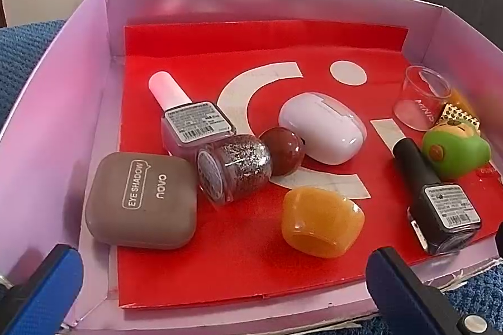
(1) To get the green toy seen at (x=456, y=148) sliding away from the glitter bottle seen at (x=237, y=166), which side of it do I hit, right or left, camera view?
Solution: left
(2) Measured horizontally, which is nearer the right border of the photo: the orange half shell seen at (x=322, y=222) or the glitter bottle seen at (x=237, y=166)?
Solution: the orange half shell
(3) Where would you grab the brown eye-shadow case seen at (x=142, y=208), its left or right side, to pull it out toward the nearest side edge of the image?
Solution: left
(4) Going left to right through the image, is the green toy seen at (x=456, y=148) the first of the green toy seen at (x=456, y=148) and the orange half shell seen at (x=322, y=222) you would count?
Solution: no
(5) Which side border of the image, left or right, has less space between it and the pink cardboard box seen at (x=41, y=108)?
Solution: left
